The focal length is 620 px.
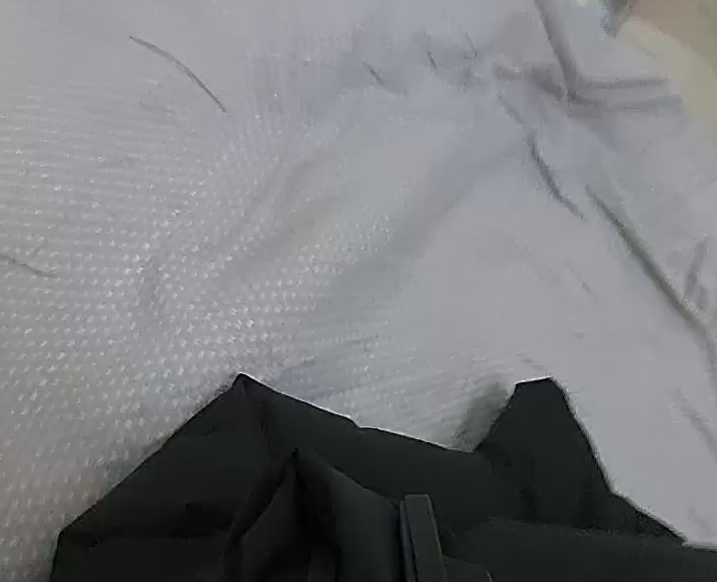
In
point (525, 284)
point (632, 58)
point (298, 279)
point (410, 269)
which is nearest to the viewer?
point (298, 279)

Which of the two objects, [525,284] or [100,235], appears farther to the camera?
[525,284]

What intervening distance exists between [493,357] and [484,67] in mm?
194

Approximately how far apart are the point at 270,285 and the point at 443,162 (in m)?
0.15

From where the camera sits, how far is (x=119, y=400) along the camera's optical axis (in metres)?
0.23

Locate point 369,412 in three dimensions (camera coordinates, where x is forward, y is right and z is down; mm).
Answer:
(329, 6, 65)

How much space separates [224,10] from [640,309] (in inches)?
17.30

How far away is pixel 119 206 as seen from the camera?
0.25m

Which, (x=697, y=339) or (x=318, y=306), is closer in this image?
(x=318, y=306)

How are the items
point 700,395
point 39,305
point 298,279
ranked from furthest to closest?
point 700,395
point 298,279
point 39,305

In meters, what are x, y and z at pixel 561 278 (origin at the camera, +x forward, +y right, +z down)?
(0.472, 0.160, -0.012)

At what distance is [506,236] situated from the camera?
433 mm

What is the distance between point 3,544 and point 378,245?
24.3 cm

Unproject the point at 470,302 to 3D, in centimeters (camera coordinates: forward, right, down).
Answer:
(39.4, 7.2, 0.7)

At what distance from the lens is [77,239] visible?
233mm

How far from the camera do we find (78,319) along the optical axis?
8.77 inches

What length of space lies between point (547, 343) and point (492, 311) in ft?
0.21

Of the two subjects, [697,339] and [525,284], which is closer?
[525,284]

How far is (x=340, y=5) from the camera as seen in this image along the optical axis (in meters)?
0.33

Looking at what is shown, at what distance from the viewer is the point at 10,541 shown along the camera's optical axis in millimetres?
179

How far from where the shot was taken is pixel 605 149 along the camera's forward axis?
48.8cm

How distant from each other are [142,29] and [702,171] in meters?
0.53

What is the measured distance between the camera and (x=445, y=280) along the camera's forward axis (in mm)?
382
